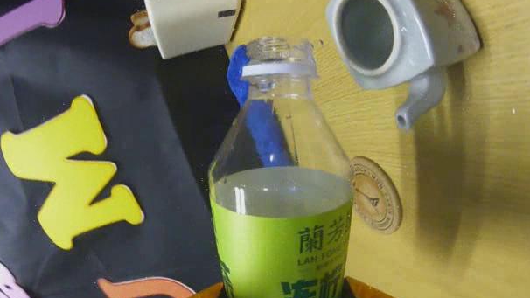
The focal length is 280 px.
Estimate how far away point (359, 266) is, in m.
0.405
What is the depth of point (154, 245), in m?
0.573
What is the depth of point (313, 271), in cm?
10.0
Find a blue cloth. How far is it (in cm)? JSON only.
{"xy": [262, 122], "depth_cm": 10.0}
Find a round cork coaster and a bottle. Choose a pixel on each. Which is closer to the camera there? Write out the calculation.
Round cork coaster: pixel (374, 190), depth ≈ 29.1 cm
Bottle: pixel (282, 195), depth ≈ 9.3 cm
Compare the depths: 9.3 < 29.1
Closer to the camera: bottle
